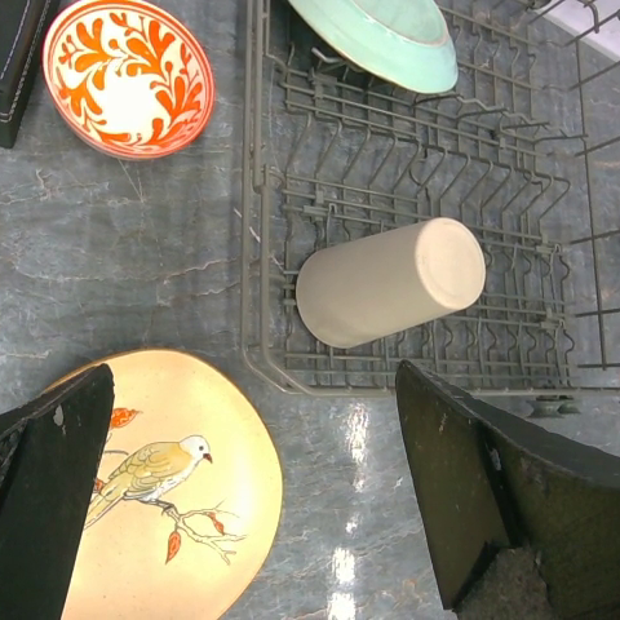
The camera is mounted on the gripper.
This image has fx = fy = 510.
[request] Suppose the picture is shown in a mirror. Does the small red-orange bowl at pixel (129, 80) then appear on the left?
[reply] No.
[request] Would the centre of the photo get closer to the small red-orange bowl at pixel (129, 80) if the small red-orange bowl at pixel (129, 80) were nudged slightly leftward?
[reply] No.
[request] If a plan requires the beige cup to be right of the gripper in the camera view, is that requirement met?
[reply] Yes.
